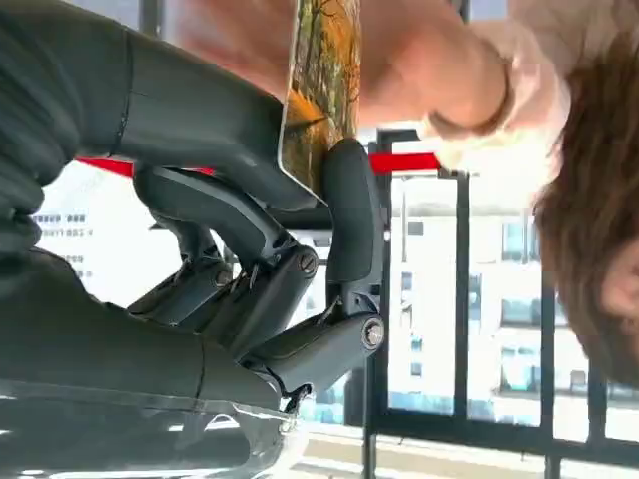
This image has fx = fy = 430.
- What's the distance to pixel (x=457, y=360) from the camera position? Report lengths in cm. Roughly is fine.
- 323 cm
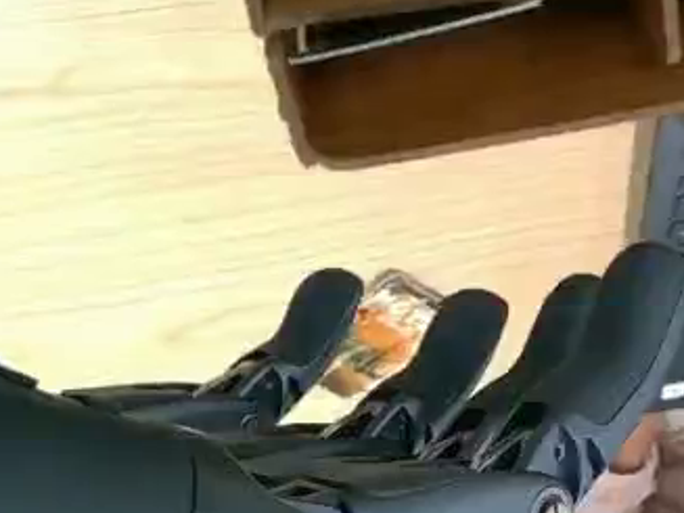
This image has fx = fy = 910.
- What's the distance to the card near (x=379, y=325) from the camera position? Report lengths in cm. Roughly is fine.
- 49 cm
